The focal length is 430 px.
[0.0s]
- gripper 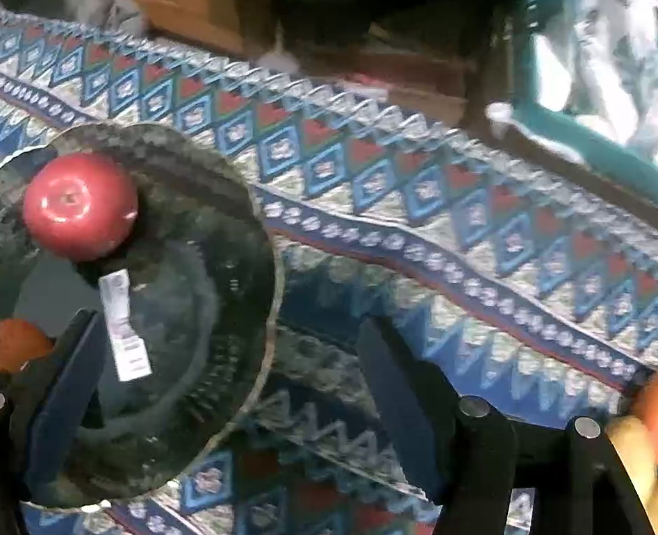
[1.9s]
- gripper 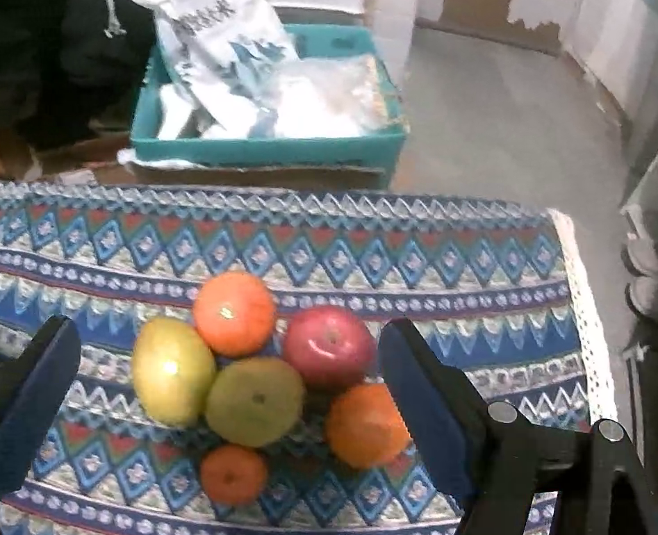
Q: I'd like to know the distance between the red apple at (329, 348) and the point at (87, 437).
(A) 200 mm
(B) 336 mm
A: (A)
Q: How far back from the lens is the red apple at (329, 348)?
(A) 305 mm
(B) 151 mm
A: (A)
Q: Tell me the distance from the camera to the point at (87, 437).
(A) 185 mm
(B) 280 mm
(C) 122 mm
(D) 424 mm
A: (B)
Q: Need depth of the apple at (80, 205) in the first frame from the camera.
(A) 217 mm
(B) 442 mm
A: (A)
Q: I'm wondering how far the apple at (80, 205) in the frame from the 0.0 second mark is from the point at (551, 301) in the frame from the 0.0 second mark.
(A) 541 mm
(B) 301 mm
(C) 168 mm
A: (B)
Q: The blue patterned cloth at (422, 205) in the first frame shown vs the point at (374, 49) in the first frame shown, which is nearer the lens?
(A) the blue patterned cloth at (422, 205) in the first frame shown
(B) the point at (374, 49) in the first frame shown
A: (A)
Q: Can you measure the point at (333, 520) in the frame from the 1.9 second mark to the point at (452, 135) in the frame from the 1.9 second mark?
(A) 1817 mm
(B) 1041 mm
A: (B)
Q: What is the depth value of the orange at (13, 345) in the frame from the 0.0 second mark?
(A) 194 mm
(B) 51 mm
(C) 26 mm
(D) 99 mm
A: (A)
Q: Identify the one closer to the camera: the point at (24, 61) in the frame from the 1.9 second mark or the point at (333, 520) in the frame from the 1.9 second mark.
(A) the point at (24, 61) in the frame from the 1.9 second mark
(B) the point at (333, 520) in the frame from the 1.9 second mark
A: (B)
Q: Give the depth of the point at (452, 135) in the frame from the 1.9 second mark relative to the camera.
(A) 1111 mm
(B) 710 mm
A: (A)
